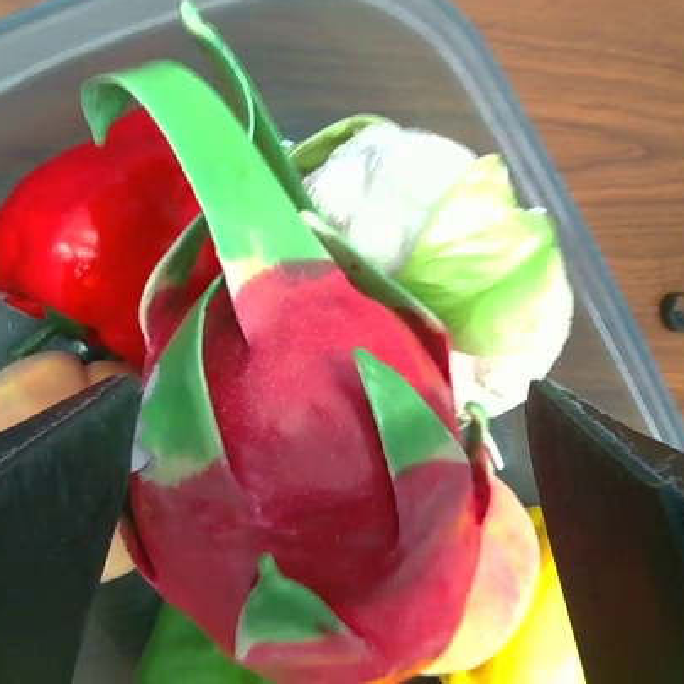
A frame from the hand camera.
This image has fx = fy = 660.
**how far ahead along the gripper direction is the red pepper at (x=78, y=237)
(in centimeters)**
5.0 cm

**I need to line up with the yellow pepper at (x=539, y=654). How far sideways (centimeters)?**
7.2 cm to the right

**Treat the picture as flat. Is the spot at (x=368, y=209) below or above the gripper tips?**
above

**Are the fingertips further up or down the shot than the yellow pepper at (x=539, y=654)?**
up

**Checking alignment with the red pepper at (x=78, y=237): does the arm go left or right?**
left

